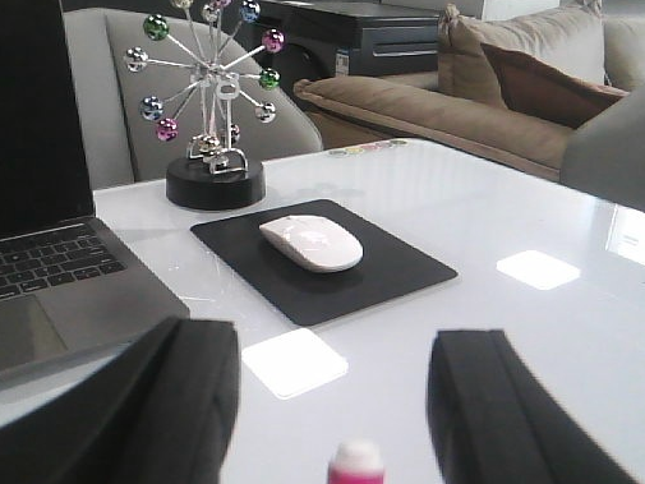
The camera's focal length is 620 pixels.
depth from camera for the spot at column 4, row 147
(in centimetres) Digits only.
53.8
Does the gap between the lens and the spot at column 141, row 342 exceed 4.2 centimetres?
yes
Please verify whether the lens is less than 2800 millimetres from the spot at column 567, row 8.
yes
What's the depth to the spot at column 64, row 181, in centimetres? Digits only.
57.2
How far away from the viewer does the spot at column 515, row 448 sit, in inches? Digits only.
3.2
